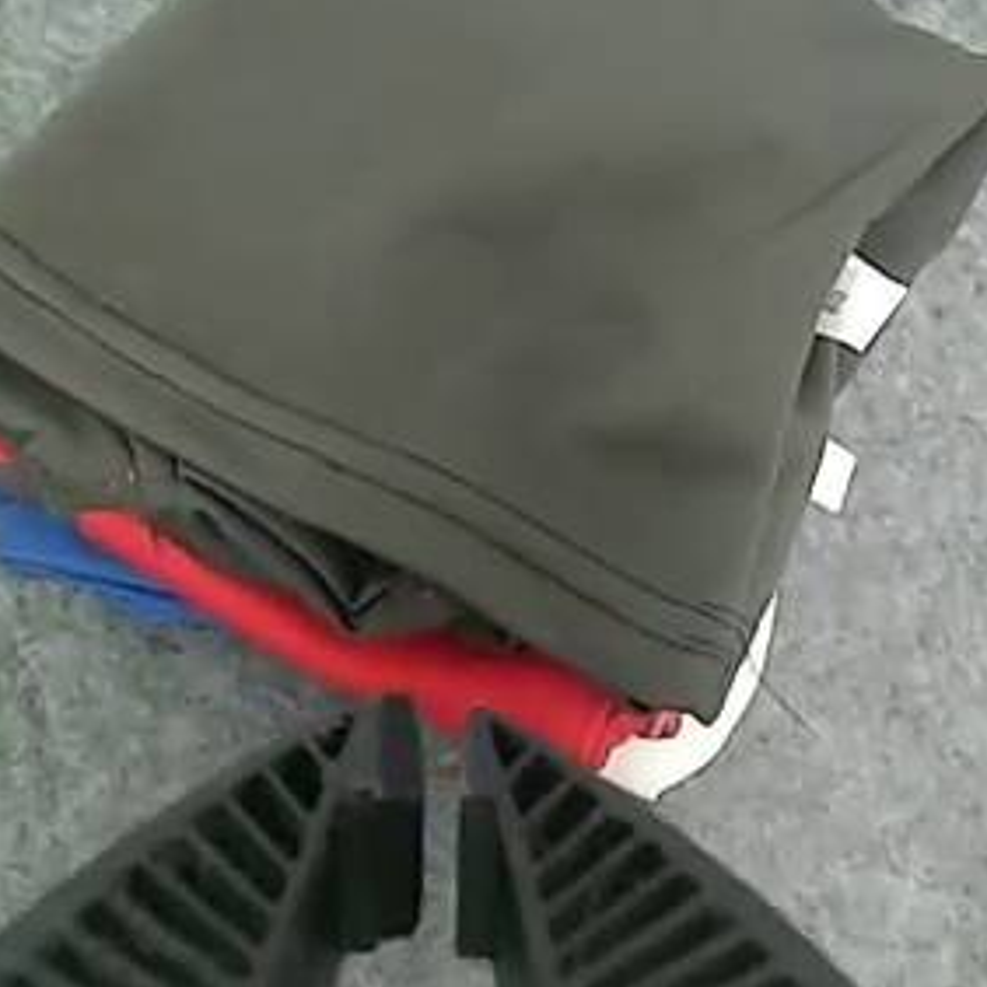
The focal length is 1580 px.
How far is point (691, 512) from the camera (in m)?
0.266
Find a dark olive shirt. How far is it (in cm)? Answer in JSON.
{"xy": [495, 208], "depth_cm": 27.9}
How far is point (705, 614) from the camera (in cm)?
26.3
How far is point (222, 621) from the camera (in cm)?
28.6
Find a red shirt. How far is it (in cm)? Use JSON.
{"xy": [250, 600], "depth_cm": 28.3}
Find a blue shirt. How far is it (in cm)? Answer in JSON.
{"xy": [57, 544], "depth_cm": 29.6}
